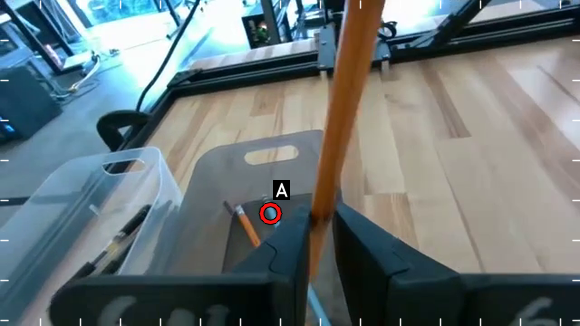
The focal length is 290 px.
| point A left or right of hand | left |
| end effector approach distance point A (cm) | 18.9 |
